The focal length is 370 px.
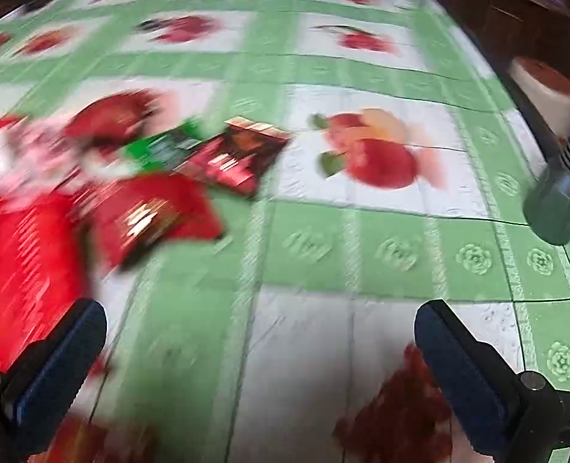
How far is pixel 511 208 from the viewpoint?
0.708 feet

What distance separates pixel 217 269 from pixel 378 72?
24.7cm

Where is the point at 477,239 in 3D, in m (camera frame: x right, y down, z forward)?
(0.114, 0.007, 0.199)

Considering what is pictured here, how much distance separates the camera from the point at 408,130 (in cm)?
26.1

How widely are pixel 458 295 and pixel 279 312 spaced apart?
9.3 centimetres

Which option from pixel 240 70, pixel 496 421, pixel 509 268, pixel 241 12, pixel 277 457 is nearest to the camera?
pixel 496 421

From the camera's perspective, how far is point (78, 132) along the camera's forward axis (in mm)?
216

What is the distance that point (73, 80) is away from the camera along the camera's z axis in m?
0.30

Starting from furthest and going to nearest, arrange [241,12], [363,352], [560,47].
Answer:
[560,47] → [241,12] → [363,352]

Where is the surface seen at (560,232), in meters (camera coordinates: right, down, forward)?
(0.174, 0.006, 0.187)

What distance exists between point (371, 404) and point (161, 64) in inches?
12.84

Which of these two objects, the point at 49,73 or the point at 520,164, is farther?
the point at 49,73

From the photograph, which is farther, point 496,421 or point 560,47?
point 560,47

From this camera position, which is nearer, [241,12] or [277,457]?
[277,457]

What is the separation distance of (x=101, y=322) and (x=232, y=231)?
10.5 centimetres

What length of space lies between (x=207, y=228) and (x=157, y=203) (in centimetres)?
2.9

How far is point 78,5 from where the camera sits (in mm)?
464

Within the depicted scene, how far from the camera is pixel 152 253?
0.18 meters

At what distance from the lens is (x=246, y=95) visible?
0.28m

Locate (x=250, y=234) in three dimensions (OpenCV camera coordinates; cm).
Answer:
(-1.8, 0.2, 19.4)

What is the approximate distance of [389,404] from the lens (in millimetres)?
143

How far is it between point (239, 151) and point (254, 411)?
0.468 ft

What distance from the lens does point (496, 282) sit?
181 millimetres
